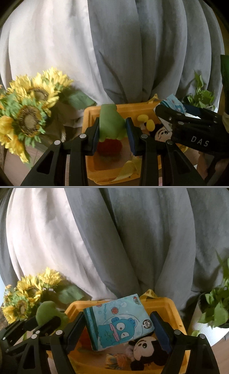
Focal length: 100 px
Between the green toy at column 45, row 311 and point column 51, row 293, the nearer to the camera turns out to be the green toy at column 45, row 311.
Comparing point column 173, row 331 with the light blue tissue pack at column 116, row 328, the nearer to the camera is point column 173, row 331.
Measured point to point, point column 96, row 240 and the light blue tissue pack at column 116, row 328 are 0.203 m apart.
The estimated depth of point column 114, row 241 from the camera is 0.209 m.
The distance of point column 141, row 208 from the green toy at column 45, row 311 is about 0.289 m.
Checking point column 113, row 303 against point column 141, row 208, the farther from the camera turns out to be point column 141, row 208.
The camera's distance to point column 172, row 343 comes out to 0.056 m.
